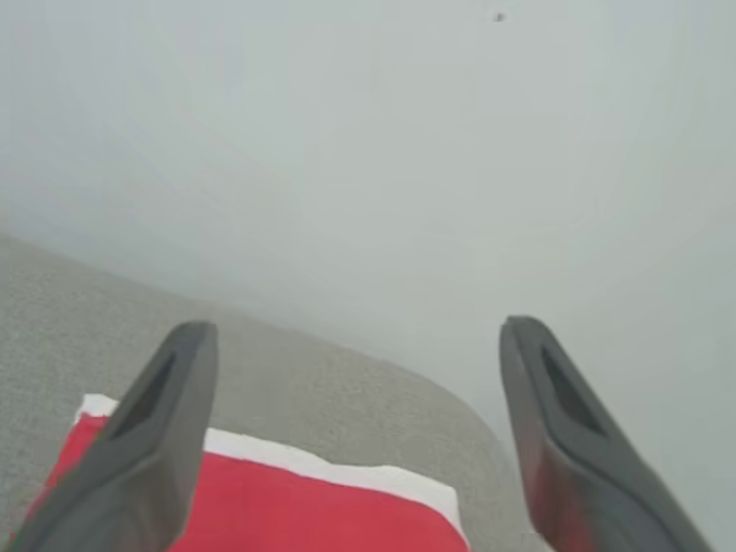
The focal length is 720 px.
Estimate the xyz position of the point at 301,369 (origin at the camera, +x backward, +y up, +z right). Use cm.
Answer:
(-38.9, -5.1, -3.7)

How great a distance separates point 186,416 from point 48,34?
1.430ft

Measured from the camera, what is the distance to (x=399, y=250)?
1.829 ft

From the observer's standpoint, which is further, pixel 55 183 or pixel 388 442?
pixel 55 183

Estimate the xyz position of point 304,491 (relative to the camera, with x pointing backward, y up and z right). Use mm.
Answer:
(-250, -77, -23)

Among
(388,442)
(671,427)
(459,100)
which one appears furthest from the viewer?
(671,427)

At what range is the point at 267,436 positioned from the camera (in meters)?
0.329

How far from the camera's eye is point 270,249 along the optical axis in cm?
54.8

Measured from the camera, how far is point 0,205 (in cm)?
51.4

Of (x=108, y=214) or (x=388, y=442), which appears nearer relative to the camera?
(x=388, y=442)

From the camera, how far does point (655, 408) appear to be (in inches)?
25.95

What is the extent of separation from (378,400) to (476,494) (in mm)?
75

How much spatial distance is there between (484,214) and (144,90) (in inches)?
10.00

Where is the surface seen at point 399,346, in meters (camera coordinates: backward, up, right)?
(-0.603, -0.060, 0.026)

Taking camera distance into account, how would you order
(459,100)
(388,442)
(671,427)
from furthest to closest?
(671,427) → (459,100) → (388,442)

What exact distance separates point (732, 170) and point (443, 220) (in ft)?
0.718

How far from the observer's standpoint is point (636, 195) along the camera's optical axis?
1.781 ft

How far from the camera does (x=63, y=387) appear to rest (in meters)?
0.296

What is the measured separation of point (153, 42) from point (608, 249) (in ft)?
1.195

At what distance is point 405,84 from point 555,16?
10.6 cm

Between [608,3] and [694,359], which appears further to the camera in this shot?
[694,359]

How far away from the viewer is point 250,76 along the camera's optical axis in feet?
1.578

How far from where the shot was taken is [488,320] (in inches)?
23.39
